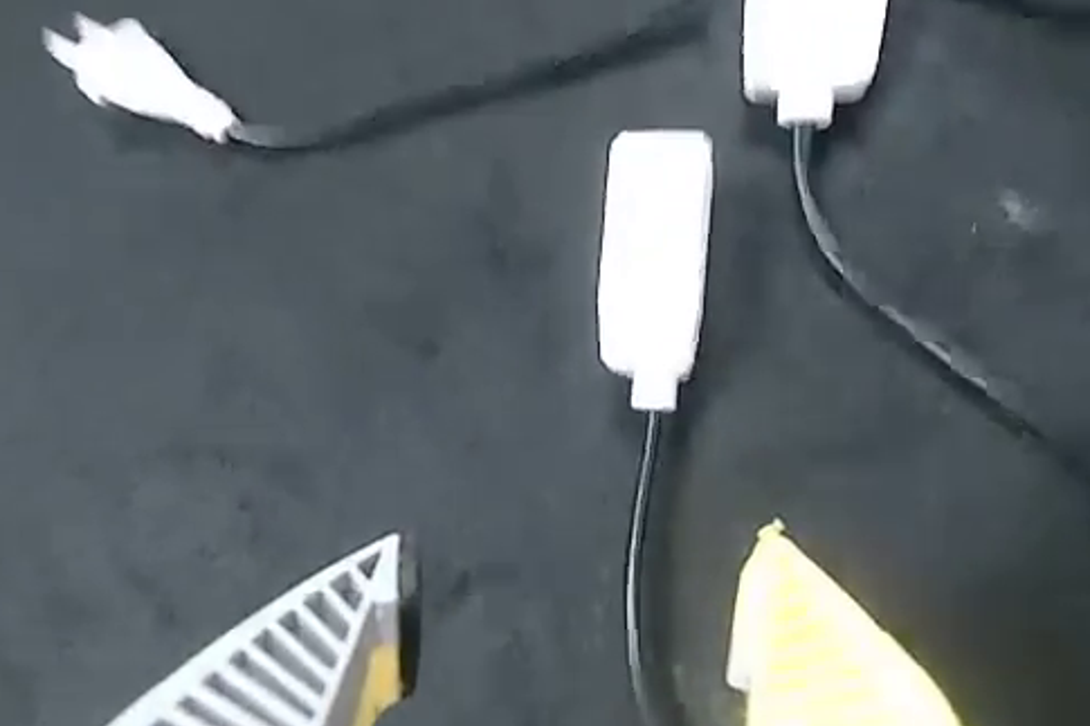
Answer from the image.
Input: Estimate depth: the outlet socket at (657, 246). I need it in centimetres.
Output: 20 cm
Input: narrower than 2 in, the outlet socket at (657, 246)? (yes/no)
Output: Yes
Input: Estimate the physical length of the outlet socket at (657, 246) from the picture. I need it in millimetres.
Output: 56 mm
